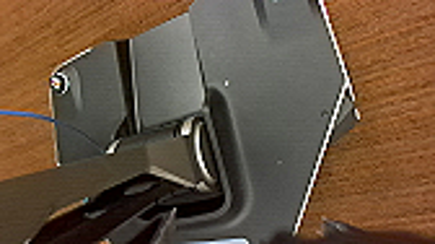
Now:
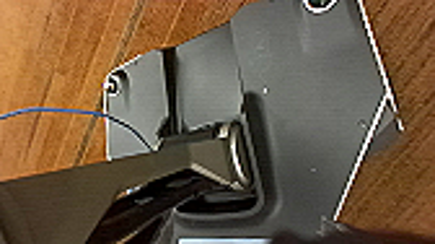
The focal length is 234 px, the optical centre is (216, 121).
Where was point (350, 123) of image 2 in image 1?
[314, 113]
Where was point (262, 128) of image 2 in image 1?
[226, 123]
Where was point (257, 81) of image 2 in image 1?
[219, 73]
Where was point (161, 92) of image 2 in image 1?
[117, 87]
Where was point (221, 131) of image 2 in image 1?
[182, 129]
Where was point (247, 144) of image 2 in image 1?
[211, 141]
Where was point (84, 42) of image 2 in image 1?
[23, 35]
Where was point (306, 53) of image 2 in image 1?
[268, 43]
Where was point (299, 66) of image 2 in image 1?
[260, 56]
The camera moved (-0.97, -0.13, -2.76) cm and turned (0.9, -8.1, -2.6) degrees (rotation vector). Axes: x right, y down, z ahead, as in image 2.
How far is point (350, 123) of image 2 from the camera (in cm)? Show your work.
Same point in image 1: (314, 113)
Lens distortion: small
Without the rotation = (314, 113) rotated by (-0.9, 8.1, 2.6) degrees = (356, 122)
Shift in x = 356 - 350 = 6 px, too small to triangulate
Depth by eye ≈ 37.4 cm
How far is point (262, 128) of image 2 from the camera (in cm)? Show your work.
Same point in image 1: (226, 123)
Lens distortion: small
Without the rotation = (226, 123) rotated by (-0.9, 8.1, 2.6) degrees = (259, 128)
Shift in x = 259 - 262 = -3 px, too small to triangulate
Depth by eye ≈ 42.8 cm
